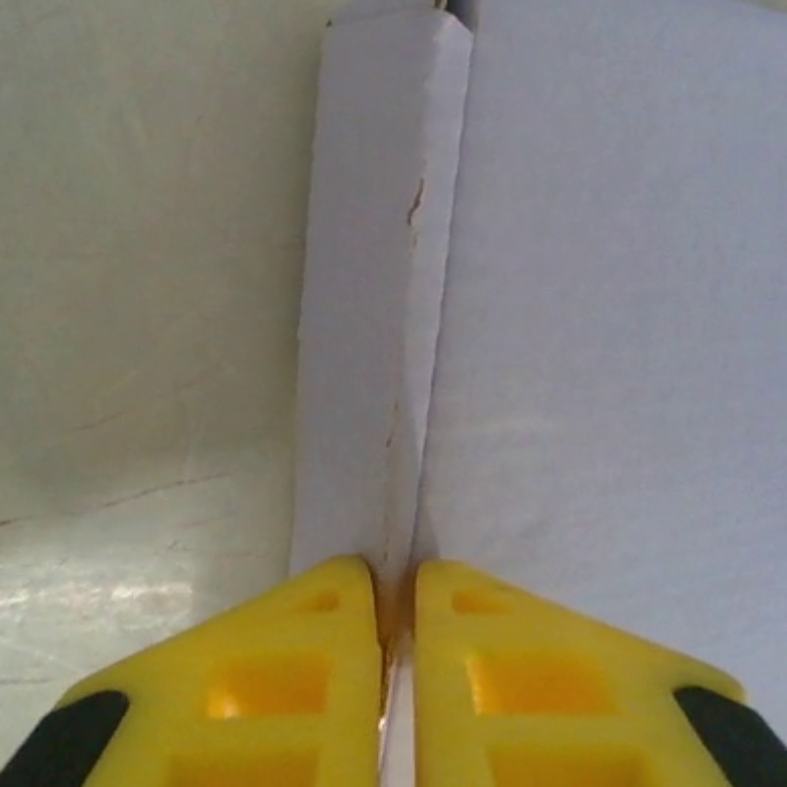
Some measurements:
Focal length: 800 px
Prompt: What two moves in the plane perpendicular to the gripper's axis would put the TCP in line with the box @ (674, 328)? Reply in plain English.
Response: It's 1.5 inches right and 0.9 inches up in the gripper's frame.

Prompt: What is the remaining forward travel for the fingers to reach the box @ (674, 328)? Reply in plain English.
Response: Around 1.1 inches to go.

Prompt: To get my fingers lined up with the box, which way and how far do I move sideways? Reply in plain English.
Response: It comes to 1.5 inches right.

